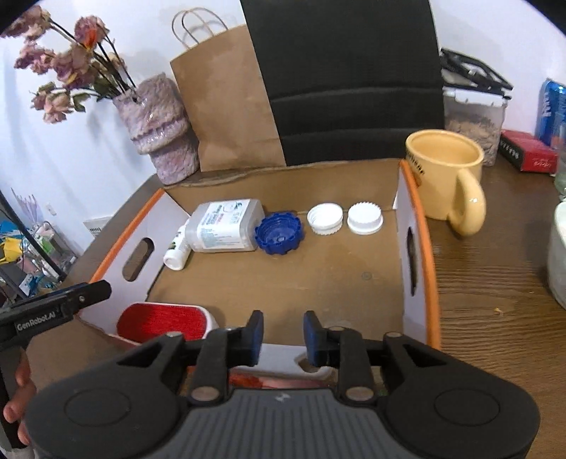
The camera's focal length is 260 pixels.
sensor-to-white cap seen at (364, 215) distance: 11.0 inches.
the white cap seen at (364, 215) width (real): 1.6 inches.
